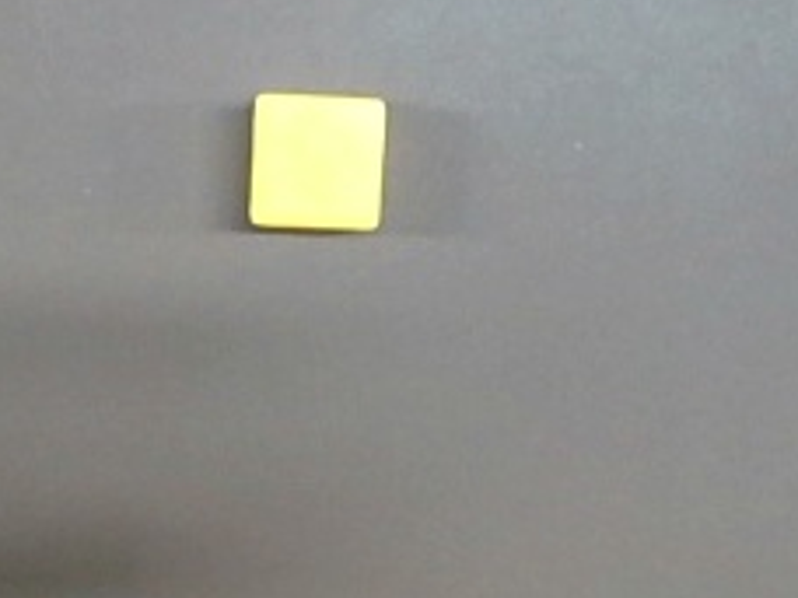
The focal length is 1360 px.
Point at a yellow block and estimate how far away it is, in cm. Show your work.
Pixel: (316, 145)
Opposite edges: (316, 96), (316, 229)
Span in the image = 229 - 96 = 133 px
True span ≈ 5.1 cm
Depth = focal length × true span / span in the image = 1360 × 5.1 / 133 = 52.2 cm
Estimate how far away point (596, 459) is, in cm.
58.0
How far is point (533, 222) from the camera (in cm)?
56.2
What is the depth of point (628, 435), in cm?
57.7
